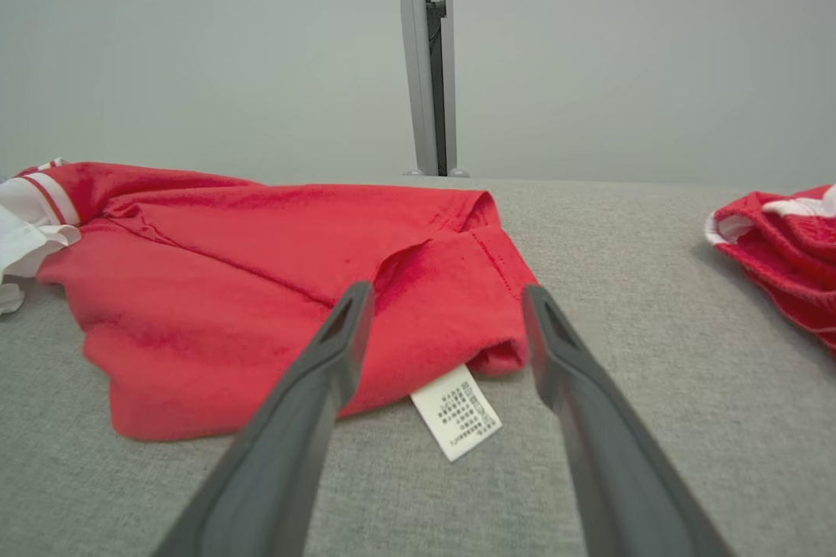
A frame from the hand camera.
Query: Would a gripper entering from the left border of the photo reach the red cloth at 268,263 sooner than one entering from the right border?
Result: yes
Query: If the photo were flipped horizontally, which side would the red cloth at 268,263 be on, left or right?
Result: right
